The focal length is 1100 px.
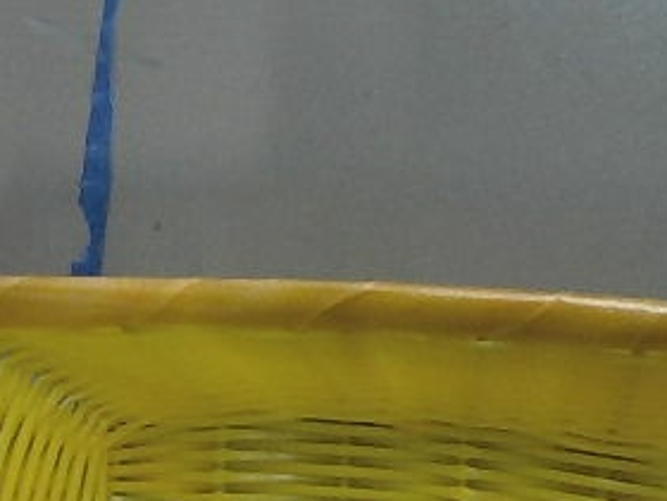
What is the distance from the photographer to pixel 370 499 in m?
0.310

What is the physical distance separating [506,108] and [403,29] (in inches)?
1.56

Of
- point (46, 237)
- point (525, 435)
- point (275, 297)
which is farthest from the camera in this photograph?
point (46, 237)

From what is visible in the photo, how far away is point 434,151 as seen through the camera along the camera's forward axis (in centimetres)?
32.4

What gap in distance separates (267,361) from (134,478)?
7.2cm

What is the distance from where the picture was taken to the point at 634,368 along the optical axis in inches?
9.88

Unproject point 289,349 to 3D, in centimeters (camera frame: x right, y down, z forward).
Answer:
(-1.0, 2.4, 27.3)

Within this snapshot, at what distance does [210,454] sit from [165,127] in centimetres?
10.0

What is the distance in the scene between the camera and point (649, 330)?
23.7cm

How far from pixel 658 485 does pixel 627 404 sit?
34 millimetres

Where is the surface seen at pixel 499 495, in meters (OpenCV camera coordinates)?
(0.045, 0.067, 0.301)

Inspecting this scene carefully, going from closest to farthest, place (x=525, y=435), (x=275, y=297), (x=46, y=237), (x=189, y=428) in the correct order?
(x=275, y=297) → (x=525, y=435) → (x=189, y=428) → (x=46, y=237)

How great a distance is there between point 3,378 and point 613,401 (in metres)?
0.156

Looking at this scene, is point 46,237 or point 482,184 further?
point 46,237

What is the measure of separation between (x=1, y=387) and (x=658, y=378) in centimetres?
16.7

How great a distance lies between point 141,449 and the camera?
32.7 centimetres

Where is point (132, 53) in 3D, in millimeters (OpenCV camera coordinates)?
(-61, -61, 351)

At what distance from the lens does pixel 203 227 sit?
1.115ft

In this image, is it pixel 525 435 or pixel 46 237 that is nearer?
pixel 525 435

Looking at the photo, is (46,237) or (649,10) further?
(46,237)

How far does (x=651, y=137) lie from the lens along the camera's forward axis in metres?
0.309

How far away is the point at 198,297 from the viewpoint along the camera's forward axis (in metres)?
0.264

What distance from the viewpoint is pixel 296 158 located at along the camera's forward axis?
33.5 centimetres
